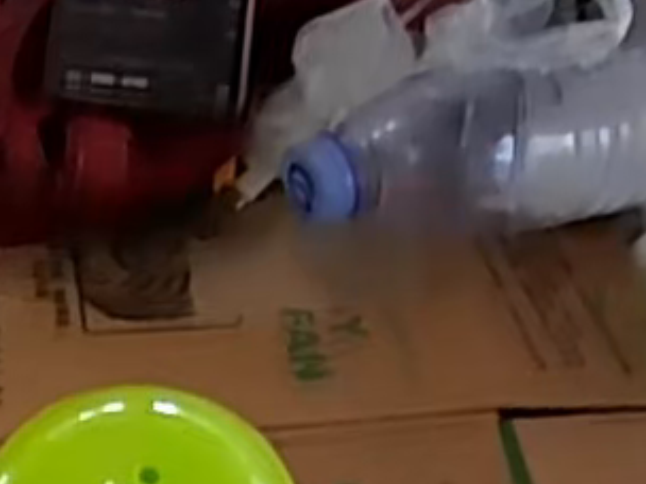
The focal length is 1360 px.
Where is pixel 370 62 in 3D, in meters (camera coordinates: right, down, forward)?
(0.019, -0.072, 0.544)

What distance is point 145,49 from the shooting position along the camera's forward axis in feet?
1.646

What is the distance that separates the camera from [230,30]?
1.673 ft

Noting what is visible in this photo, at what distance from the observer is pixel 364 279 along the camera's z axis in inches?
20.46

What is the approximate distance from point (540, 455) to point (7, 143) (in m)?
0.211

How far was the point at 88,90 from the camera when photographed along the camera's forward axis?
49.8cm

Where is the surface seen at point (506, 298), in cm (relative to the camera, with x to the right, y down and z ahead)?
(6.7, 2.0, 51.9)

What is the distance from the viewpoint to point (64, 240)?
1.703ft

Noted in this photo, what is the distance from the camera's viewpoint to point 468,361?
0.489 m

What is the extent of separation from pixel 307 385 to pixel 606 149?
0.146 metres

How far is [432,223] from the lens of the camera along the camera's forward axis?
0.549 metres

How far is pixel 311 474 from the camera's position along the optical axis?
0.452m

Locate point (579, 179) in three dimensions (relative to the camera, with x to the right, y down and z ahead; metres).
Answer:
(0.095, -0.024, 0.527)

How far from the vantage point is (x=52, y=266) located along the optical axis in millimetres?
507
